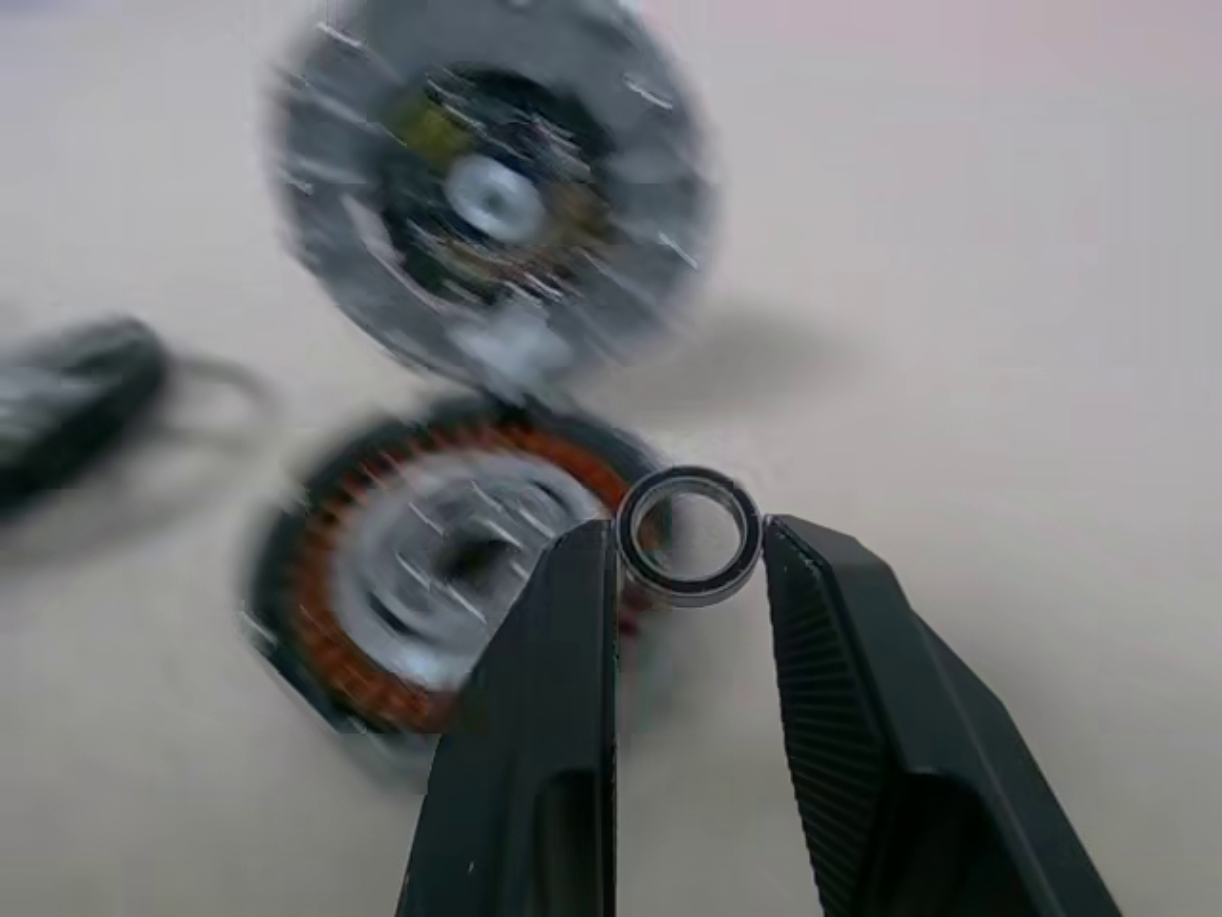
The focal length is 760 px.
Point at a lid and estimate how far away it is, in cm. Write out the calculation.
Pixel: (489, 172)
Opposite edges: (285, 199), (709, 199)
Size in pixels = 709 - 285 = 424 px
True size ≈ 9.1 cm
Depth = focal length * true size / size in pixels = 760 * 9.1 / 424 = 16.3 cm
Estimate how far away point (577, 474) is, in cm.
17.5
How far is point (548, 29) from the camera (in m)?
0.142
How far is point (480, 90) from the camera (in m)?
0.151
